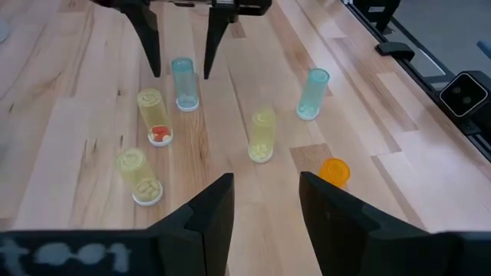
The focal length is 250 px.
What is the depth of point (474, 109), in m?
0.299
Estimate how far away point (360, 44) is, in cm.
42.2
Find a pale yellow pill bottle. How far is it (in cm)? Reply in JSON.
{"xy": [132, 163], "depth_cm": 18.7}
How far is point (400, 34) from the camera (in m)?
2.139
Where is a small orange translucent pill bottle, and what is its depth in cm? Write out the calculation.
Pixel: (334, 172)
Edge pixels: (322, 165), (348, 178)
Size in pixels = sqrt((348 - 322)^2 + (178 - 165)^2) = 29 px
True size ≈ 2.2 cm
Depth = focal length * true size / size in pixels = 250 * 2.2 / 29 = 19.0 cm
